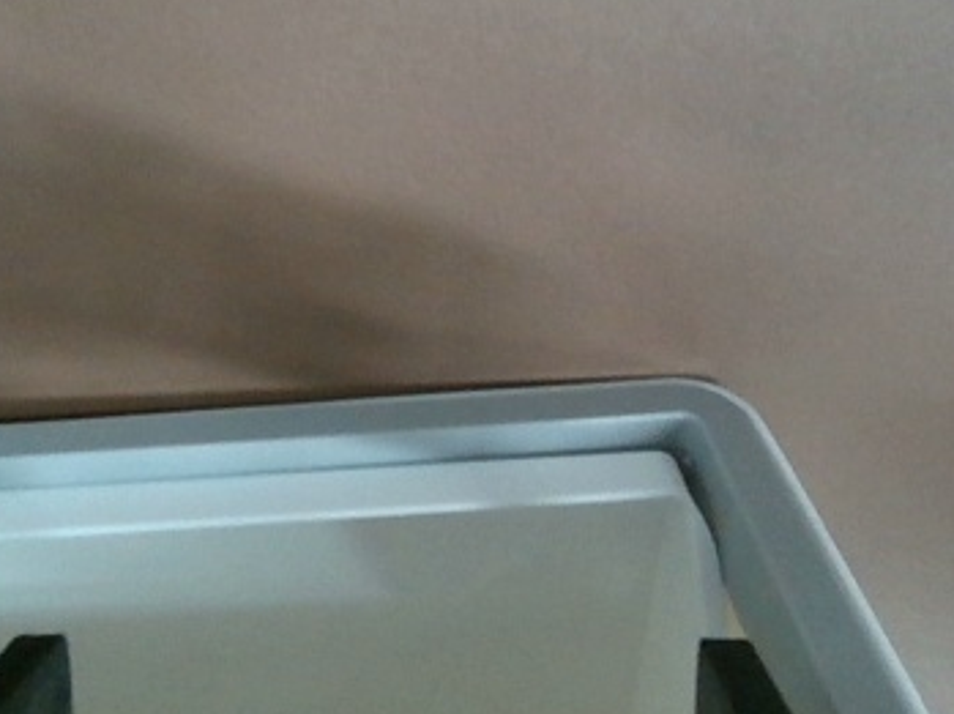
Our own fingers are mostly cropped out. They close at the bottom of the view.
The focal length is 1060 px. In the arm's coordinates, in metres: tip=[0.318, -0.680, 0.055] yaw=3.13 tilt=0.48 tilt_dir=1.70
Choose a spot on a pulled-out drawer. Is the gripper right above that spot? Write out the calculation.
Pulled-out drawer: at (392, 425)
Going straight down, the gripper lands at: (384, 700)
Offset right in the picture ≈ 0.004 m
Offset up in the picture ≈ 0.011 m
Picture right, in the arm's axes = (cos(yaw), sin(yaw)) = (cos(3.13), sin(3.13)) = (-1.000, 0.012)
Picture up, in the arm's axes = (-sin(yaw), cos(yaw)) = (-0.012, -1.000)
Move = offset right · picture right + offset up · picture up = 0.004 · (-1.000, 0.012) + 0.011 · (-0.012, -1.000) = (-0.004, -0.011) m
Goal = tip + move = (0.318, -0.680) + (-0.004, -0.011) = (0.314, -0.691) m
Distance to move = √((-0.004)² + (-0.011)²) = 0.012 m
Lined up (within 0.02 m)? 0.012 < 0.02, so yes
